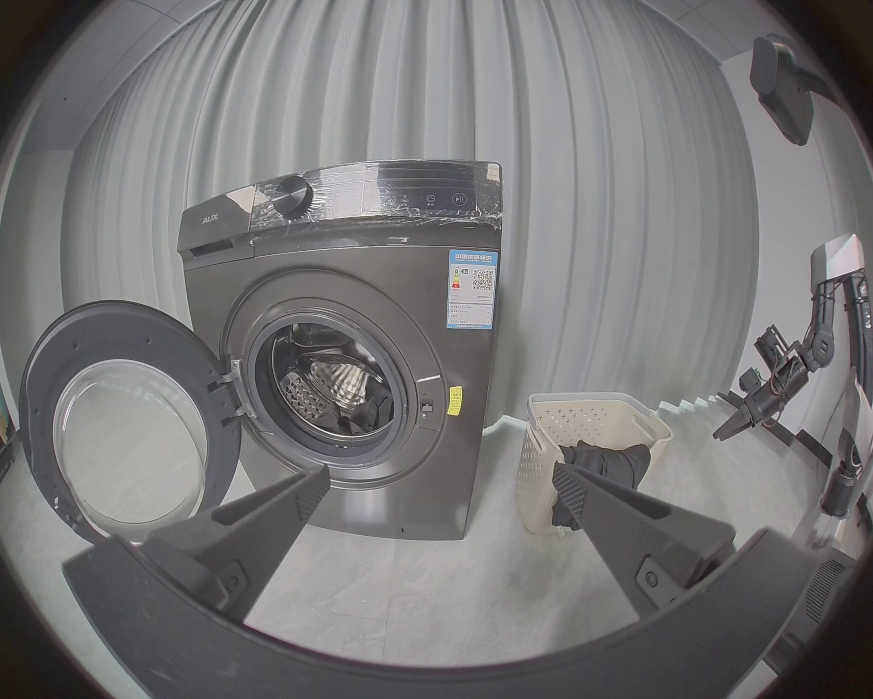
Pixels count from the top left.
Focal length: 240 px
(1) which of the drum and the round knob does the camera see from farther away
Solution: the drum
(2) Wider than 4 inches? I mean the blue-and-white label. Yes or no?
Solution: no
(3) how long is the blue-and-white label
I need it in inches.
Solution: 4.3 inches
